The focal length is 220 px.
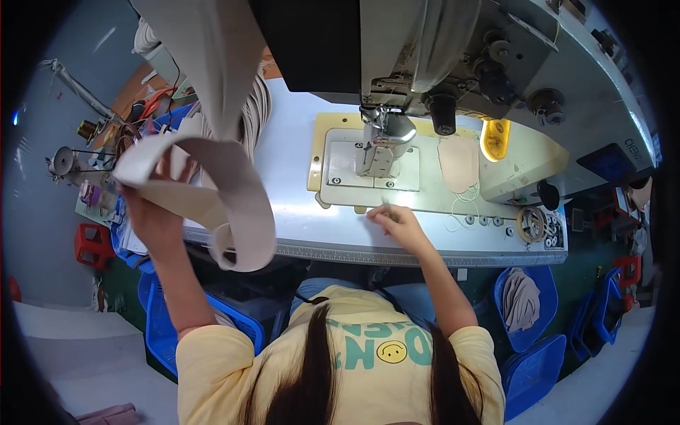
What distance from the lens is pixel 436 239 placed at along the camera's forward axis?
0.419m

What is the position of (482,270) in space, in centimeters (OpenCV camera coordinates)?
(81.4, 30.4, 98.0)

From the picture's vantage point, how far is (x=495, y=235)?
0.405 m

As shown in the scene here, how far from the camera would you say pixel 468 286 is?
100.9 centimetres

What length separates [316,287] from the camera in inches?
21.30

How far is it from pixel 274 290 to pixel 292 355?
1.048m

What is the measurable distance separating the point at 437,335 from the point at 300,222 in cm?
33.9

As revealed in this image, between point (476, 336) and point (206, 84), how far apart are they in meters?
1.029

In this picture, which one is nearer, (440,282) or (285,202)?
(440,282)

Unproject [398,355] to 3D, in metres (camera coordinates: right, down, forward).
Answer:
(0.076, 0.170, 0.217)

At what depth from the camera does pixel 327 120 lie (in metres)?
0.485

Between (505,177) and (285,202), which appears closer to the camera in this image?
(505,177)

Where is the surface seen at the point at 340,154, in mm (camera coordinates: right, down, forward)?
(9, -132, 457)

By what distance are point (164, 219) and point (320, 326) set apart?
9.05 inches

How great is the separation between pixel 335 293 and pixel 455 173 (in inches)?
15.39

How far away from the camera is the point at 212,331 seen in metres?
0.233

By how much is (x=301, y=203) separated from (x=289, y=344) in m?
0.300

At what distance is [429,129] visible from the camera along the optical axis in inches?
17.72

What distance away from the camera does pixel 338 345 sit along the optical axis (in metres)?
0.228

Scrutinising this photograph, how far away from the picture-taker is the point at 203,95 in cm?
60.2
